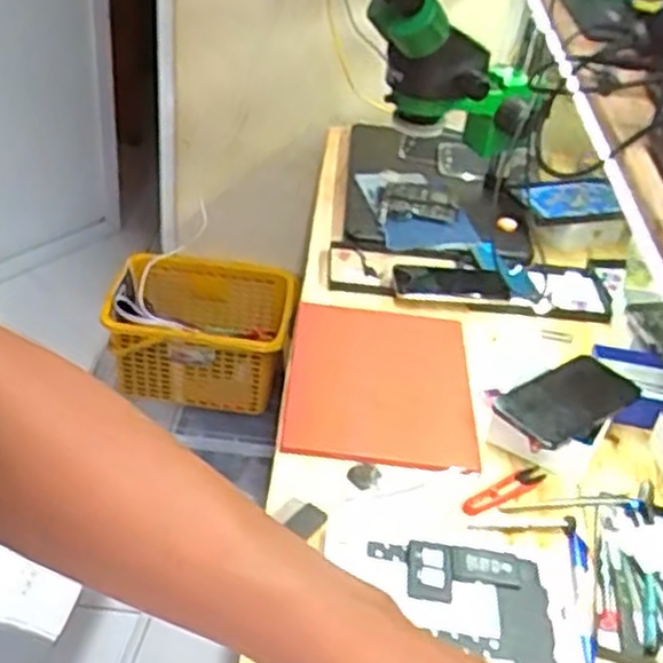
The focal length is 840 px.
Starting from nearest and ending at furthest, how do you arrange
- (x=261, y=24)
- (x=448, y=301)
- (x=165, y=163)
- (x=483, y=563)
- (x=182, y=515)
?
(x=182, y=515) → (x=483, y=563) → (x=448, y=301) → (x=261, y=24) → (x=165, y=163)

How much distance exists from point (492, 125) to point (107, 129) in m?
1.352

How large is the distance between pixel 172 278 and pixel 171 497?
4.526 ft

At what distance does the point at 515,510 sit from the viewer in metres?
0.753

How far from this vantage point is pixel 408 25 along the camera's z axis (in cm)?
93.0

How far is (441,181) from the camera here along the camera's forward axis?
1.178 m

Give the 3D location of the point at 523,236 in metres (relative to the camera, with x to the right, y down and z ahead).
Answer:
(0.244, -0.121, 1.083)

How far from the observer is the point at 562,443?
756mm

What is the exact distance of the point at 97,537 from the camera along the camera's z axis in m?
0.320

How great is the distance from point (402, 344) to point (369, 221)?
24.7 cm

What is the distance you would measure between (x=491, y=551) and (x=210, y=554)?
452 mm

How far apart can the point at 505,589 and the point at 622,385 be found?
9.60 inches

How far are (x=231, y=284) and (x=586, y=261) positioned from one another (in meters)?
0.746

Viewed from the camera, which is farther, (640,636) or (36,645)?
(36,645)

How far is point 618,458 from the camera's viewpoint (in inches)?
33.03

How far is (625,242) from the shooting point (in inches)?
42.69

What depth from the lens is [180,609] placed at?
1.054 feet

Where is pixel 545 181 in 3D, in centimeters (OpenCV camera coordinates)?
(28.8, -20.2, 114.6)

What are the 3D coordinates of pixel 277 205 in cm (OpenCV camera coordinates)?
(-9.2, -21.6, 143.9)

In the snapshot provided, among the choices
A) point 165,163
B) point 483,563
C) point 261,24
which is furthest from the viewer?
point 165,163

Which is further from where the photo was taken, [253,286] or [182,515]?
[253,286]

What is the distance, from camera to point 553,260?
106.3 centimetres

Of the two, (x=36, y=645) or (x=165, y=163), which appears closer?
(x=36, y=645)
